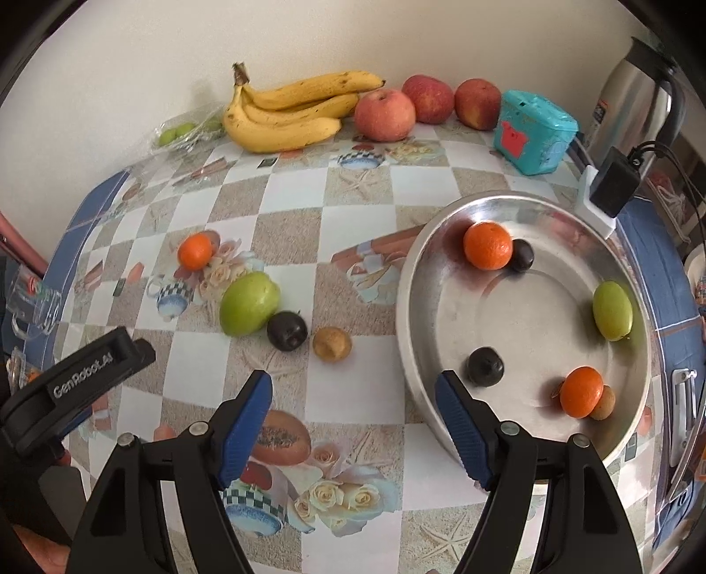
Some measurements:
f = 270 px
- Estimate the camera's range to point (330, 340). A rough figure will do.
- 17 centimetres
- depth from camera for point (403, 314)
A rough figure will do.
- 16 centimetres
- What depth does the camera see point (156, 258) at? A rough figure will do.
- 25 centimetres
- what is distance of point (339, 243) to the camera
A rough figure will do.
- 23 centimetres
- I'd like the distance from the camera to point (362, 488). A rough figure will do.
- 15 centimetres
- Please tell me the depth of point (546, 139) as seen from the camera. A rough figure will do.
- 19 centimetres
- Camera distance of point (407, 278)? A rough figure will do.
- 17 centimetres
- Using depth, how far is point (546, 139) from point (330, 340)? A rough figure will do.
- 30 centimetres
